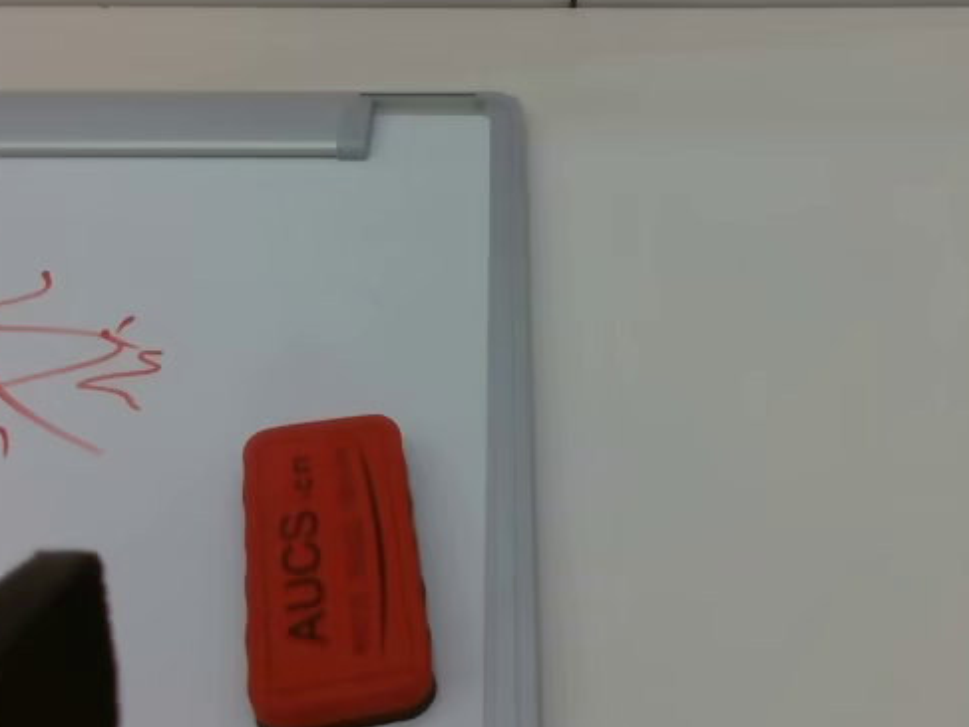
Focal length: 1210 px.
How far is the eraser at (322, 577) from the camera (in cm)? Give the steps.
Actual span ≈ 5.4 cm
Edge pixels: (245, 587), (421, 566)
Span in pixels = √((421 - 245)² + (587 - 566)²) = 177 px
Distance from the camera = focal length · actual span / span in pixels = 1210 · 5.4 / 177 = 36.9 cm
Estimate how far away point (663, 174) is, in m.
0.55
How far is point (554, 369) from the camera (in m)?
0.47
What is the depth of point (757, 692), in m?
0.38
